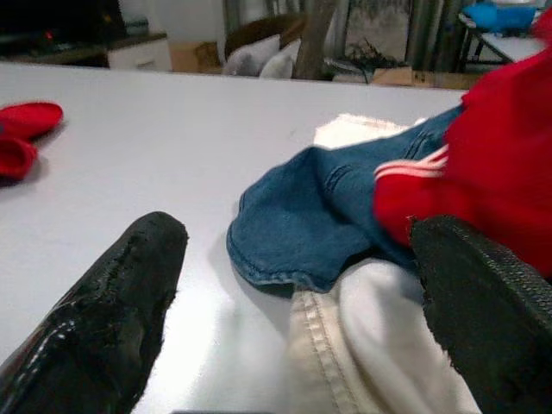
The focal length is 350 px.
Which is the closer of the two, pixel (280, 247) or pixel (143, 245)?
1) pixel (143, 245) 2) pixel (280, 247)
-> 1
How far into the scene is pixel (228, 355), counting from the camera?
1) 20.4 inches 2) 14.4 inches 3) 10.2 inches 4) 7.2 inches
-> 4
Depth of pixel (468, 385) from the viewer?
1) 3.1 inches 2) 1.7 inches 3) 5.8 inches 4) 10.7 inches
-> 1
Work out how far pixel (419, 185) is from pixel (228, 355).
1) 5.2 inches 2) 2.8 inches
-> 1
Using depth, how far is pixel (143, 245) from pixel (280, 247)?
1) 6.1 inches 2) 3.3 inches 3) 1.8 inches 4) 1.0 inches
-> 1
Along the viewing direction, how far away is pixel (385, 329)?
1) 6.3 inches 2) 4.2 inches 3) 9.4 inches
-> 1
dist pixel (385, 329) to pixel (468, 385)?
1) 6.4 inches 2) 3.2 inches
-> 2
